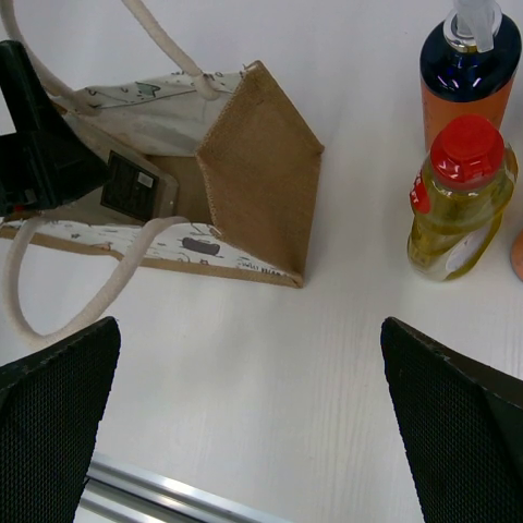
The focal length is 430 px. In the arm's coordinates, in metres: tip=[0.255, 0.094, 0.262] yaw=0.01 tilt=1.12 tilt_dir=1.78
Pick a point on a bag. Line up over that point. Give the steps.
Bag: pixel (214, 149)
Going straight down, the gripper lands at: (361, 342)
Error right in the picture ≈ -0.068 m
Error up in the picture ≈ 0.124 m
Picture right, in the arm's axes = (cos(yaw), sin(yaw)) = (cos(0.01), sin(0.01)) = (1.000, 0.010)
Picture up, in the arm's axes = (-sin(yaw), cos(yaw)) = (-0.010, 1.000)
Move = error right · picture right + error up · picture up = -0.068 · (1.000, 0.010) + 0.124 · (-0.010, 1.000) = (-0.069, 0.123) m
Target = tip + move = (0.255, 0.094) + (-0.069, 0.123) = (0.186, 0.217) m
Distance to move = √((-0.069)² + 0.123²) = 0.141 m
Lined up before the move (within 0.02 m)? 0.141 ≥ 0.02, so no
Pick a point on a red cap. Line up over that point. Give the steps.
Red cap: pixel (469, 147)
Going straight down, the gripper lands at: (361, 342)
Error right in the picture ≈ 0.080 m
Error up in the picture ≈ 0.072 m
Picture right, in the arm's axes = (cos(yaw), sin(yaw)) = (cos(0.01), sin(0.01)) = (1.000, 0.010)
Picture up, in the arm's axes = (-sin(yaw), cos(yaw)) = (-0.010, 1.000)
Move = error right · picture right + error up · picture up = 0.080 · (1.000, 0.010) + 0.072 · (-0.010, 1.000) = (0.079, 0.073) m
Target = tip + move = (0.255, 0.094) + (0.079, 0.073) = (0.334, 0.167) m
Distance to move = √(0.079² + 0.073²) = 0.108 m
Lined up before the move (within 0.02 m)? 0.108 ≥ 0.02, so no
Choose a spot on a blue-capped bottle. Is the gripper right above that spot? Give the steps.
Blue-capped bottle: pixel (473, 89)
Going straight down, the gripper lands at: (361, 342)
Error right in the picture ≈ 0.092 m
Error up in the picture ≈ 0.140 m
Picture right, in the arm's axes = (cos(yaw), sin(yaw)) = (cos(0.01), sin(0.01)) = (1.000, 0.010)
Picture up, in the arm's axes = (-sin(yaw), cos(yaw)) = (-0.010, 1.000)
Move = error right · picture right + error up · picture up = 0.092 · (1.000, 0.010) + 0.140 · (-0.010, 1.000) = (0.091, 0.141) m
Target = tip + move = (0.255, 0.094) + (0.091, 0.141) = (0.346, 0.235) m
Distance to move = √(0.091² + 0.141²) = 0.168 m
Lined up (within 0.02 m)? 0.168 ≥ 0.02, so no
